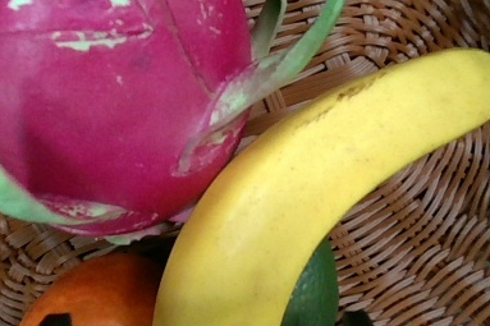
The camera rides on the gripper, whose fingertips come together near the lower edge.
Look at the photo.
[request] Find the gripper displacement, left-right and up-down in the camera view, that aligns it with the banana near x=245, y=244. In centimetres, please.
[reply] Approximately 1.2 cm right and 3.5 cm up.
[request] how much left or right till im lined up with the dragon fruit
In centimetres, please.
[reply] About 2.3 cm left, I think.
[request] Gripper-frame vertical error to the dragon fruit, in centimetres?
[reply] That's 8.4 cm up, gripper frame.
